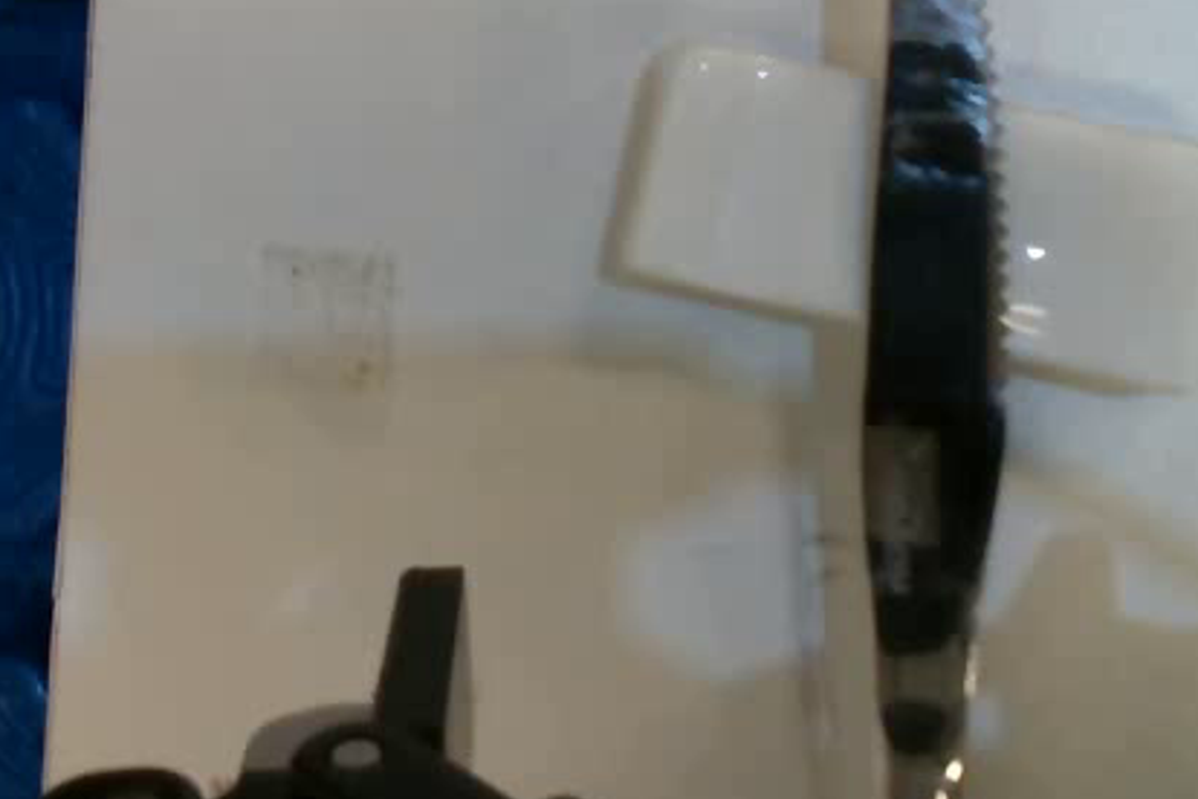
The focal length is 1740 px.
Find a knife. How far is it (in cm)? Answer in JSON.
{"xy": [933, 369], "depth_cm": 22.2}
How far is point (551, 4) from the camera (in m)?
0.244
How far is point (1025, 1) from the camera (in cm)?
23.4
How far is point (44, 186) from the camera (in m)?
0.463
